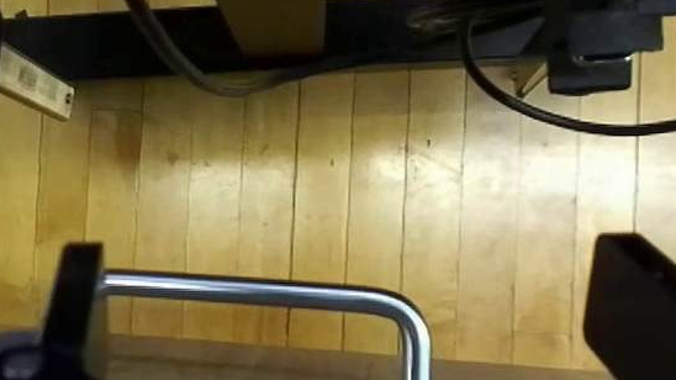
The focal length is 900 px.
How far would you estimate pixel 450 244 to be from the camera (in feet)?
3.239

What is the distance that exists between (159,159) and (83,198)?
3.77 inches

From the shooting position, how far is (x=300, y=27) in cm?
78.0

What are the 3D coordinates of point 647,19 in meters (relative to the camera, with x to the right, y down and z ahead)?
(0.081, -0.046, 0.261)

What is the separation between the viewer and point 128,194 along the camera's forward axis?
97.9cm

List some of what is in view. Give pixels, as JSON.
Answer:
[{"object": "handle", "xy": [270, 295]}]

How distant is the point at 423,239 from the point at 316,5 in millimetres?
359

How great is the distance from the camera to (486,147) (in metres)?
0.999

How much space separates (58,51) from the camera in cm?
91.1

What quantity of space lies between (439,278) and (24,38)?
1.656 ft

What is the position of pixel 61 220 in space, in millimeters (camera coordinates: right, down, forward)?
(-307, 34, 972)

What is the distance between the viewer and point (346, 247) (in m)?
0.983

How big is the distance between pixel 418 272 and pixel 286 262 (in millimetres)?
138

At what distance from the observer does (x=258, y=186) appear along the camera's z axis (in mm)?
986

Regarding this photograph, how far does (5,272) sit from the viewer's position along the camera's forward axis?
0.961 meters
